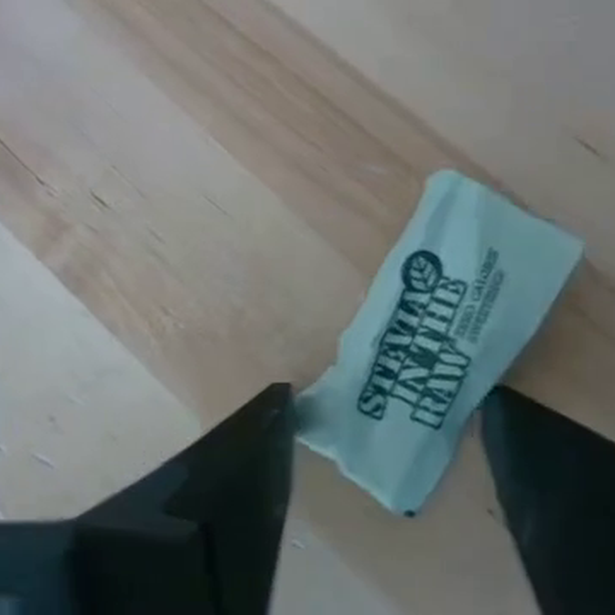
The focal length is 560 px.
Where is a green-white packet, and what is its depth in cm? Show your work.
Location: (479, 265)
Edges: (349, 477), (512, 206)
Size in pixels = sqrt((512 - 349)**2 + (477 - 206)**2) = 316 px
Physical size ~ 6.0 cm
Distance from the camera = focal length * physical size / size in pixels = 560 * 6.0 / 316 = 10.6 cm
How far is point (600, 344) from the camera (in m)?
0.106
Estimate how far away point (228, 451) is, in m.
0.076
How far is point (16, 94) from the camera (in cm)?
11.4
